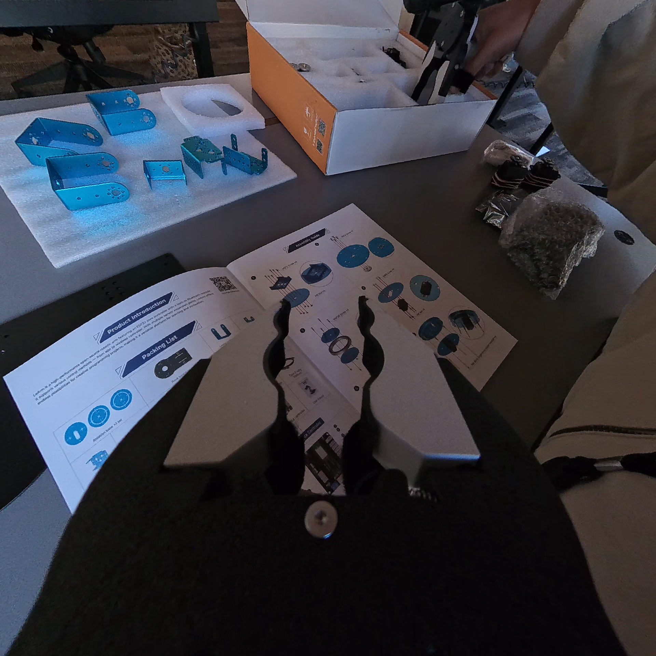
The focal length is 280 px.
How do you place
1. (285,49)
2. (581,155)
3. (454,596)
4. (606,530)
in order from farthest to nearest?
(285,49) > (581,155) > (606,530) > (454,596)

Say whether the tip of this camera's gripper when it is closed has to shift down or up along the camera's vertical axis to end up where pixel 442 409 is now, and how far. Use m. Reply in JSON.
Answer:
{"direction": "down", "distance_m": 0.037}

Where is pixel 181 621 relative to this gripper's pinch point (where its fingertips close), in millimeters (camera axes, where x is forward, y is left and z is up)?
(-114, 21, -56)

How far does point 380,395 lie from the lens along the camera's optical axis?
8.0 cm

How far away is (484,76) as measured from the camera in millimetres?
455

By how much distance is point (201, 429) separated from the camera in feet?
0.229

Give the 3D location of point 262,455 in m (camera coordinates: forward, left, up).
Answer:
(0.069, 0.016, -0.032)

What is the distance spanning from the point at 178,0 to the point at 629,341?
1.410m

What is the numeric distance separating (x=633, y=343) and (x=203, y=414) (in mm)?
384

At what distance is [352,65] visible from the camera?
486 millimetres

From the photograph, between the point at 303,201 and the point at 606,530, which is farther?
the point at 303,201

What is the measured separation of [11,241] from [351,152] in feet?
1.371

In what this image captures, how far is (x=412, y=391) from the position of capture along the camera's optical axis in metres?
0.081

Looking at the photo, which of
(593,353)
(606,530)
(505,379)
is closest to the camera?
(606,530)

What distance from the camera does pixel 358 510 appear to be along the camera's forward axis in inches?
2.01

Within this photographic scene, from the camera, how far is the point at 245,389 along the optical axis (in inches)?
3.19

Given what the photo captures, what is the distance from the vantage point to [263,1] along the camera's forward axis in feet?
1.544

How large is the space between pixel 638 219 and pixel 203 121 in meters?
0.596

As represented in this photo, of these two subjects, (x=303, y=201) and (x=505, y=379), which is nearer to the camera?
(x=505, y=379)

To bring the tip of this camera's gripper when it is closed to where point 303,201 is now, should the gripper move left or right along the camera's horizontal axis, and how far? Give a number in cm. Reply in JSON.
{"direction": "left", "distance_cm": 3.4}

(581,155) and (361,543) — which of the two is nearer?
(361,543)

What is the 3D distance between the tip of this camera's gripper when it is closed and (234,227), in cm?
24.8

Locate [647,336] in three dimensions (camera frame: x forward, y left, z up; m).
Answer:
(0.256, -0.298, -0.008)

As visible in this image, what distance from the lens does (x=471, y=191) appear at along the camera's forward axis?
47.1 centimetres

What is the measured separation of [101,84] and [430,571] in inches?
91.69

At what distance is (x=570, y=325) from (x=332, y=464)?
1.170ft

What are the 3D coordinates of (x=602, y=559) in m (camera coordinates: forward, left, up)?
(0.169, -0.169, -0.142)
